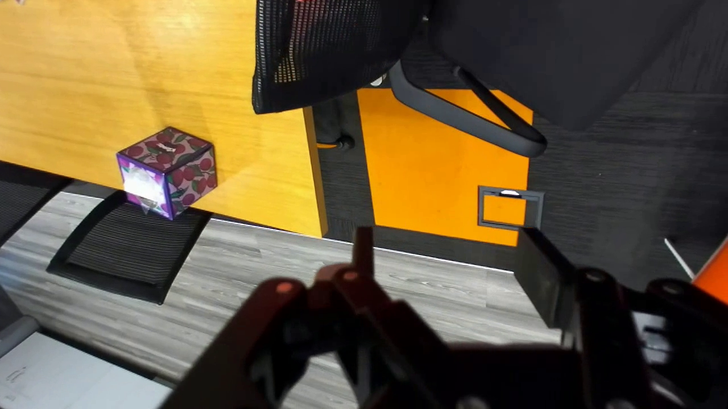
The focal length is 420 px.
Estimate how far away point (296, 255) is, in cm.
211.0
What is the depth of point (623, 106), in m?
1.215
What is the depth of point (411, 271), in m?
1.905
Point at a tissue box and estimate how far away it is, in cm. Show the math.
Position in the image: (168, 162)
Edges: (127, 194), (213, 152)
Span in pixels = √((213 − 127)² + (194 − 152)²) = 96 px
Physical span ≈ 18.4 cm
Distance from the camera = focal length × physical span ÷ span in pixels = 420 × 18.4 ÷ 96 = 80.5 cm
